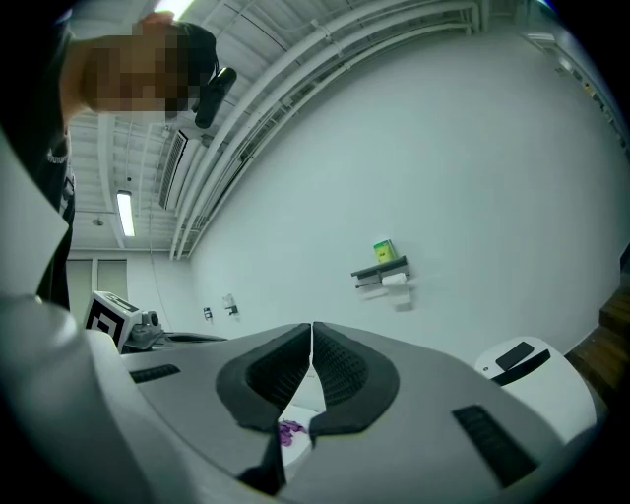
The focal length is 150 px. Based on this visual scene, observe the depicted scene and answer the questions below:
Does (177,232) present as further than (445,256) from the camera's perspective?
Yes

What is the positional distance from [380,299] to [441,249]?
41.6 cm

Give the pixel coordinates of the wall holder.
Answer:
[383,274]

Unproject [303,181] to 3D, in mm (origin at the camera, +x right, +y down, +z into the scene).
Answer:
(-70, -529, 1089)

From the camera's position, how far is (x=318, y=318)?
1.01 metres

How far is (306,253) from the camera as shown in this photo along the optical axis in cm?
106.6

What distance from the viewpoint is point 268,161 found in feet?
4.44

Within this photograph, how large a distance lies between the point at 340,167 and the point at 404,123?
50.1cm

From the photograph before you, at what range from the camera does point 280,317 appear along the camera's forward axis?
4.047 ft

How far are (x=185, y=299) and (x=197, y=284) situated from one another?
0.58m

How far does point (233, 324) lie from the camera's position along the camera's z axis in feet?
5.83

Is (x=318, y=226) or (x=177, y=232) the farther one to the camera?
(x=177, y=232)

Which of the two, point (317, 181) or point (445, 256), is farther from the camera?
point (317, 181)

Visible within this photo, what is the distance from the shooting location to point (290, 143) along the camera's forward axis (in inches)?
46.48

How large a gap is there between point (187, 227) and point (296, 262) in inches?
88.97

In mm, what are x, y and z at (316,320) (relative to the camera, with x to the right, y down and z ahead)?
(27, 508, 1016)

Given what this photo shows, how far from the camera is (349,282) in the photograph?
2.885 ft

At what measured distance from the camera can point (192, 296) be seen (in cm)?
293.9
